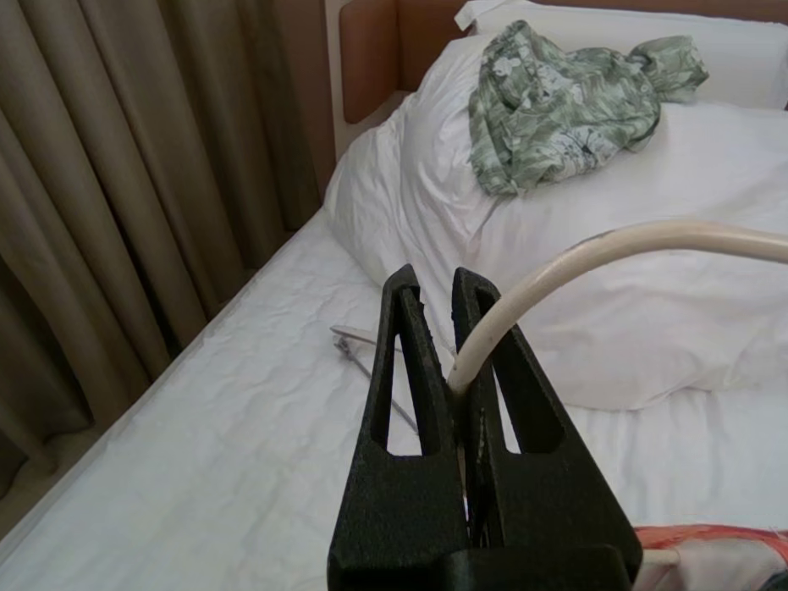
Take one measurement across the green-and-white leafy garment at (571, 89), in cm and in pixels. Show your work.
True span ≈ 43.4 cm
Edge pixels: (469, 124), (695, 48)
Span in the image = √((695 - 469)² + (124 - 48)²) = 238 px
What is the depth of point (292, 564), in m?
0.783
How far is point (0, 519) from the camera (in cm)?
150.6
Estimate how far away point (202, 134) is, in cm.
183.8
